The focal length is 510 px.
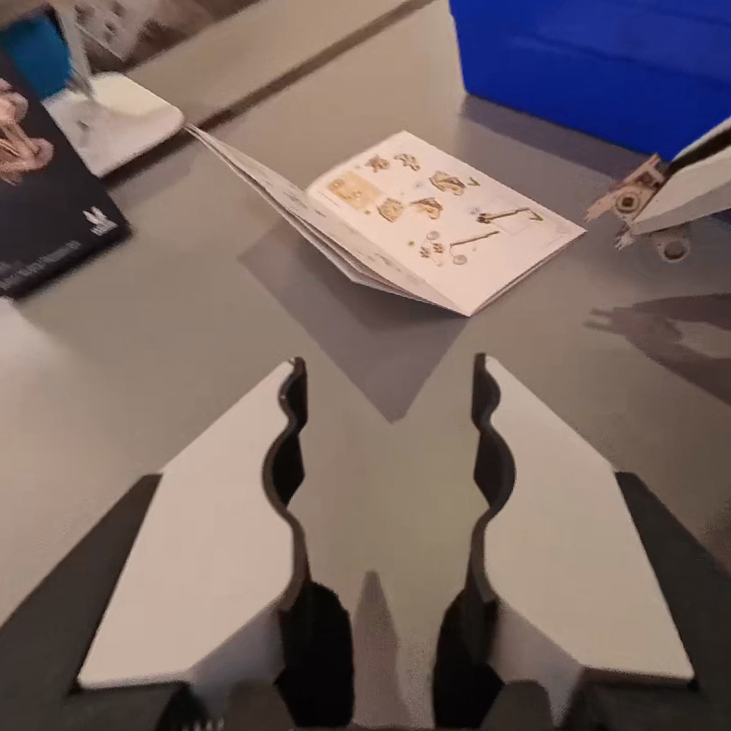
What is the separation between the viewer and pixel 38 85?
1492 millimetres

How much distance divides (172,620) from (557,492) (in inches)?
2.50

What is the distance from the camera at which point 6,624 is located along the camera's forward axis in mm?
67

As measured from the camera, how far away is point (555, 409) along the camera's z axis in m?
0.228

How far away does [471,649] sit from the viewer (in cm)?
16.4

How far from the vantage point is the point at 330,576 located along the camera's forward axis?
0.664 ft

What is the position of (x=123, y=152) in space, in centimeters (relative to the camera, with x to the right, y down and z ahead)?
(-19.2, -16.6, 44.7)

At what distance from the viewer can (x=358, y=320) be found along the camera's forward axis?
28.7 cm

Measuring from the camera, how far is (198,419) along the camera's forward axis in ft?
0.876

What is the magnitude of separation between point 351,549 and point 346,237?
6.08 inches

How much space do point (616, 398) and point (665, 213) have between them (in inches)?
3.08

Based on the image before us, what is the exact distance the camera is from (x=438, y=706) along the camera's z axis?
16.6cm

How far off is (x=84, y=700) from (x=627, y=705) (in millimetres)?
63

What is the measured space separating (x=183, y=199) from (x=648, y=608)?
400mm

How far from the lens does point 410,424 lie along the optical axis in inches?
9.40

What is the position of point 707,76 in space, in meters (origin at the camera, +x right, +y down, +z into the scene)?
(0.174, -0.143, 0.264)

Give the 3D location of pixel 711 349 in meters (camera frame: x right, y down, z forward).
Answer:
(0.161, -0.006, 0.229)
